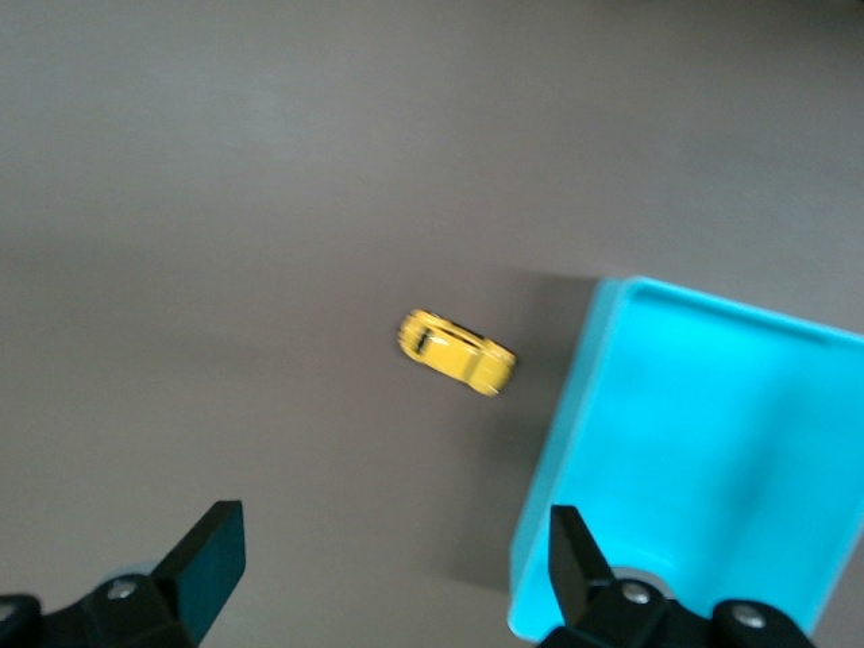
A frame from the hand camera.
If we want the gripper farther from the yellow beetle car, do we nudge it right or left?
left
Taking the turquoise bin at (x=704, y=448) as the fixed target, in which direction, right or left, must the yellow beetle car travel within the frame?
right
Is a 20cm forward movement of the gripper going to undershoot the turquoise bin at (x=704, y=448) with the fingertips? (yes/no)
Yes
